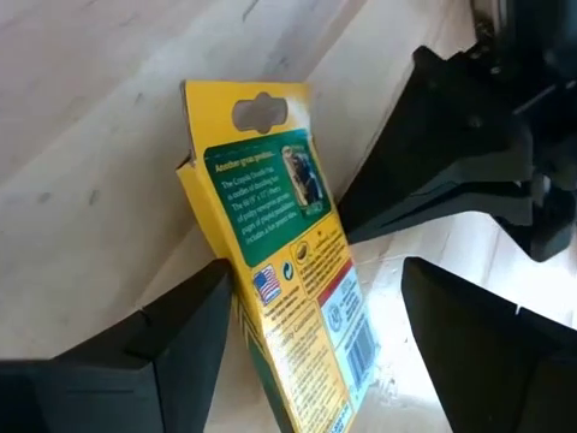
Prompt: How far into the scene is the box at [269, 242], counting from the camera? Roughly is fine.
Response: about 117 mm

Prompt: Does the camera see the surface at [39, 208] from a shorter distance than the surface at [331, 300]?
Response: yes

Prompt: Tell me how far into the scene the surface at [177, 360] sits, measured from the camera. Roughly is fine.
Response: about 67 mm

